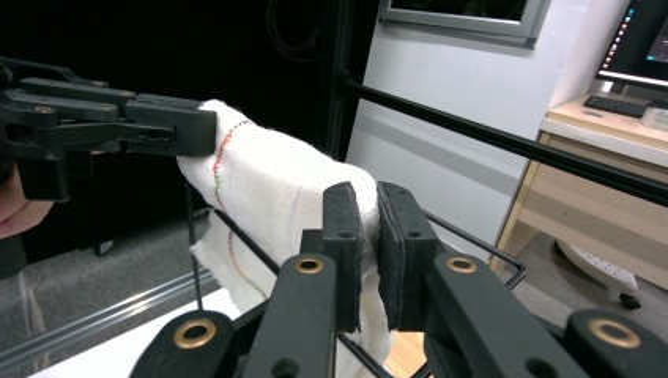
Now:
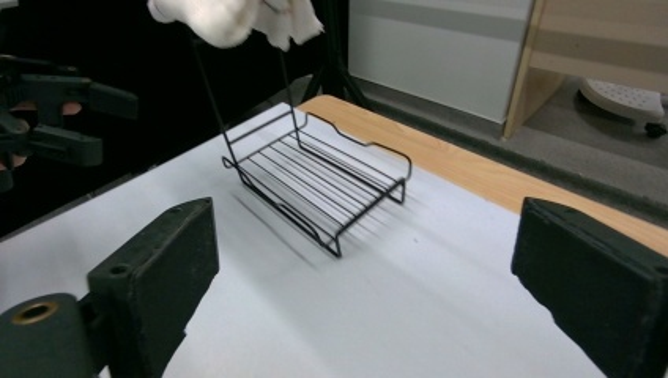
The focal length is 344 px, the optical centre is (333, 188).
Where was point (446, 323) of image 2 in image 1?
out of view
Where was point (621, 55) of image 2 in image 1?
[606, 234]
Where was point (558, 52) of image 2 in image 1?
[547, 214]
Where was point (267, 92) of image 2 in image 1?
hidden
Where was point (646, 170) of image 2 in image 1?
hidden
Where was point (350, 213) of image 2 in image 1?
out of view
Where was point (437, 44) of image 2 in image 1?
[430, 176]
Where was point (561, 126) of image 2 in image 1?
[540, 278]
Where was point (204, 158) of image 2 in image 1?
hidden
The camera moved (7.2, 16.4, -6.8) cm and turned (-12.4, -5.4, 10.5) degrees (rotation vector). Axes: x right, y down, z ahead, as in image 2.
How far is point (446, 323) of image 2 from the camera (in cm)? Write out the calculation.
Match in image 1: out of view, so can't triangulate
Estimated depth ≈ 29.9 cm
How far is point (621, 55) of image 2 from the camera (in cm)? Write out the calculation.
Match in image 1: (606, 234)
Lens distortion: small
With the camera's turn undone = (606, 234) rotated by (12.4, 5.4, -10.5) degrees = (664, 102)
Parallax in y = 102 - 55 = 47 px
Pixels from centre = 102 - 188 = -86 px
Depth = (focal length * move down - pixels from centre * move ahead) / parallax = (344 * 16.4 - (-86) * (-6.8)) / 47 = (5641.6 - 584.8) / 47 = 5056.8 / 47 = 107.6 cm
